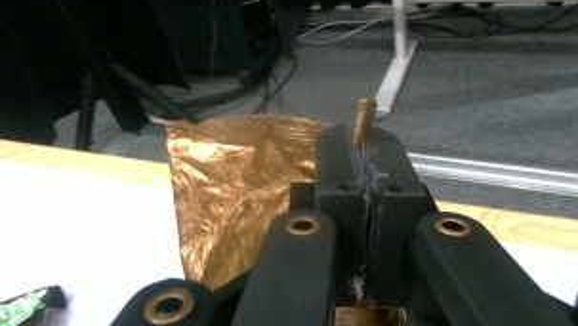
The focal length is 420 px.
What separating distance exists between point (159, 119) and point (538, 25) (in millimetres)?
1615

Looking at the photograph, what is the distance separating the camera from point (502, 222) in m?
0.331

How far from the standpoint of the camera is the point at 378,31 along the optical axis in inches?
74.24

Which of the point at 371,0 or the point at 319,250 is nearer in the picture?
the point at 319,250

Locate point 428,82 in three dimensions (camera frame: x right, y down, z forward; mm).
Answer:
(526, -302, 1524)

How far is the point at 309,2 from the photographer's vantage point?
2135mm

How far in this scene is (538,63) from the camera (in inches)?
57.83

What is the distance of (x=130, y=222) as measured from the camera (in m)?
0.410

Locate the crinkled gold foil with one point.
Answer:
(237, 191)

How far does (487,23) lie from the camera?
173.6 cm

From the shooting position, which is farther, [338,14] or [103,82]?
[338,14]

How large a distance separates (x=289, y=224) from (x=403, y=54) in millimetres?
1663

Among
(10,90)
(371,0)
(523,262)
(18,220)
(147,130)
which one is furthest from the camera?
(371,0)

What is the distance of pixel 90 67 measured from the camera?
150.1cm

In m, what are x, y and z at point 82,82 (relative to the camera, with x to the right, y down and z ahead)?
(-0.739, -0.290, 1.518)

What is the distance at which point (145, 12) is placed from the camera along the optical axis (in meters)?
1.430

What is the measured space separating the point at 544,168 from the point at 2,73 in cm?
164.4

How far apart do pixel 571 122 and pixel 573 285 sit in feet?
3.926
